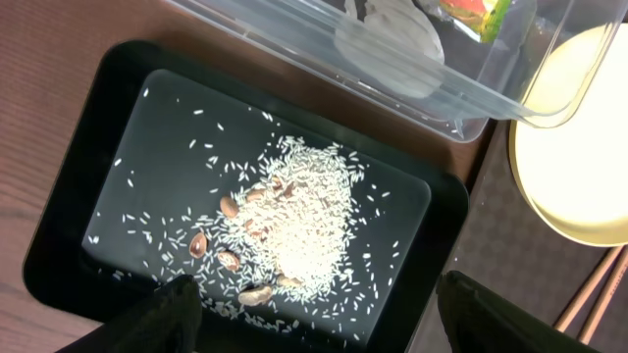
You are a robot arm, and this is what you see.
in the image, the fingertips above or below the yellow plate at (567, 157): below
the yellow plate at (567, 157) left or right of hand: right
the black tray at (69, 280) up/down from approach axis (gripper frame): down: 10.0 centimeters
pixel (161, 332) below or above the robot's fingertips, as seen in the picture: below
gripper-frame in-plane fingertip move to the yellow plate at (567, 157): right: 22.5 centimeters; down: 3.6 centimeters
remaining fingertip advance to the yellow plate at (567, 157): 19.1 centimeters
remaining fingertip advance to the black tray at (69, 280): 10.5 centimeters
